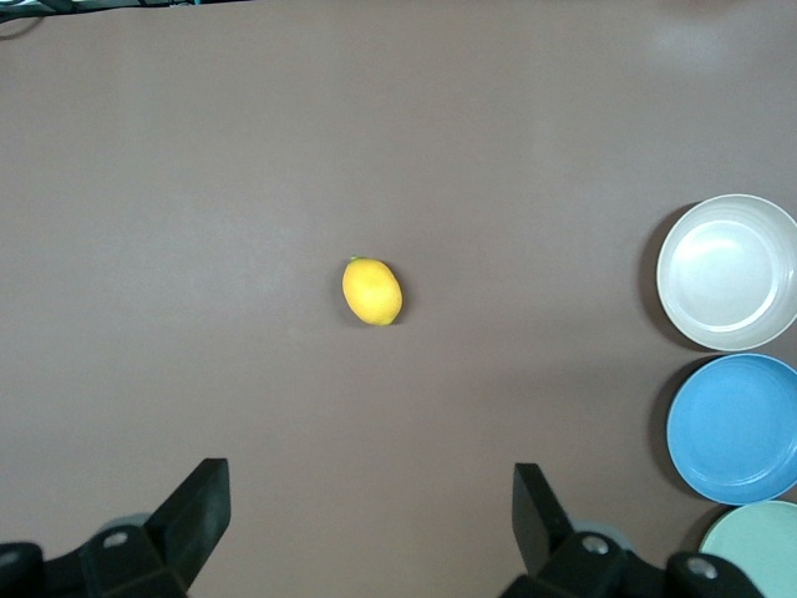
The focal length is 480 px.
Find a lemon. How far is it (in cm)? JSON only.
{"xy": [371, 292], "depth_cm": 56.8}
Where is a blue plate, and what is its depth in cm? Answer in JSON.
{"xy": [731, 424], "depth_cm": 63.7}
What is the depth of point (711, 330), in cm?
63.3
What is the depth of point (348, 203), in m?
0.618
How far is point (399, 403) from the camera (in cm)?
63.0
